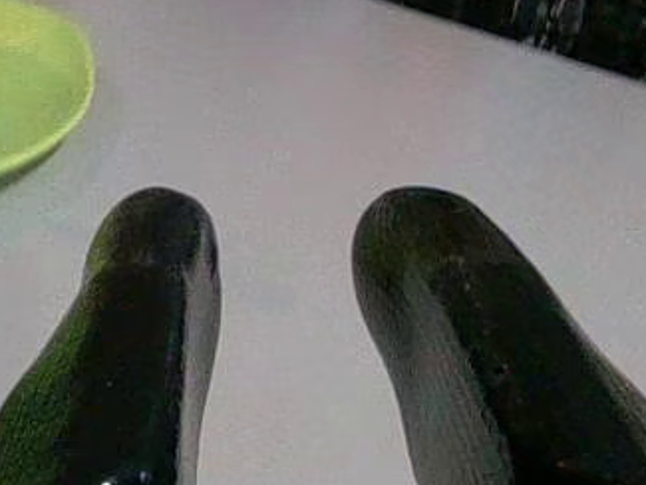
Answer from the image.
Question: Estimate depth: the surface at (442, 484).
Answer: 8.1 cm

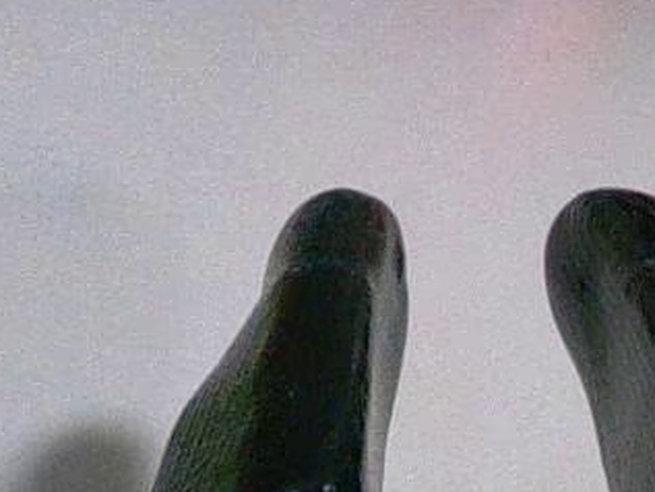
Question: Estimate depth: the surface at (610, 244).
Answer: 8.6 cm

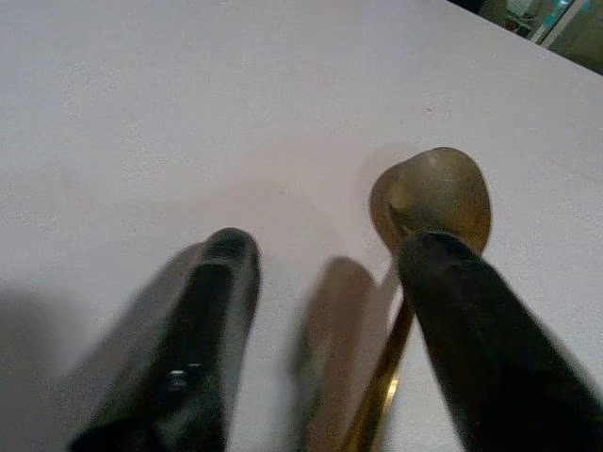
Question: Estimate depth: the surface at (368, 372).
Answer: 9.9 cm

